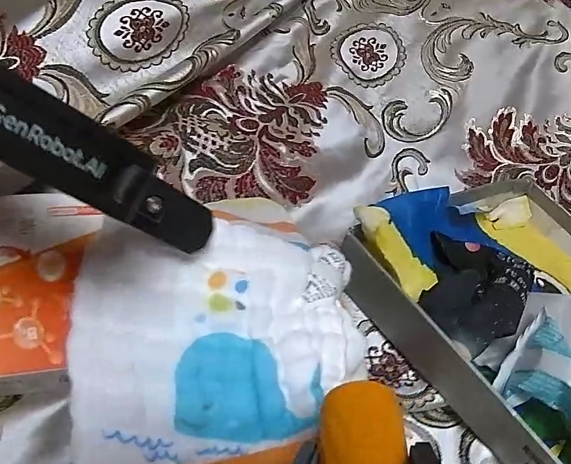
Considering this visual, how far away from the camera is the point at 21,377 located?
0.169 meters

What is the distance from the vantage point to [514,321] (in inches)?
10.73

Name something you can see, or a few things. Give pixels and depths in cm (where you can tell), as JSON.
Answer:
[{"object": "blue-white packet", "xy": [567, 371], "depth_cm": 23.4}, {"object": "black cloth", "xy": [477, 288], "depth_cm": 28.8}, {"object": "white quilted towel", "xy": [220, 364], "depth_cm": 18.3}, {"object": "grey tray", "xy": [428, 350], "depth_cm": 25.9}, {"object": "orange band", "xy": [359, 441]}]

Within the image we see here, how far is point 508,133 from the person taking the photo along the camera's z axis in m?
0.451

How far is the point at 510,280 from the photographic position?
0.955ft

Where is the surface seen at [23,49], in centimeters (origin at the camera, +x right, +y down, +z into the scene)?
(-16.9, -12.3, 28.8)

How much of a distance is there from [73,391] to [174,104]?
21.4 centimetres

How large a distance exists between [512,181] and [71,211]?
35.8 centimetres

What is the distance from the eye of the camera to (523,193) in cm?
43.2

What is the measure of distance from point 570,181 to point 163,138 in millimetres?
358

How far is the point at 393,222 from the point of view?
1.021 feet

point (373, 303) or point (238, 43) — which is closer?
point (373, 303)

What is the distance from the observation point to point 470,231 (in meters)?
0.372

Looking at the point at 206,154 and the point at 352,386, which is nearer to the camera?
the point at 352,386

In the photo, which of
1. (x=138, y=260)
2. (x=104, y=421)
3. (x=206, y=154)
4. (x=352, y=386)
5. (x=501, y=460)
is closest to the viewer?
(x=352, y=386)

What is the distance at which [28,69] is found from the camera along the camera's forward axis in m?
0.288

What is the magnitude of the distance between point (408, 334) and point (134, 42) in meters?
0.269

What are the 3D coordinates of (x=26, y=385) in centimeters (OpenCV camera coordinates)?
(-10.1, 5.3, 17.4)
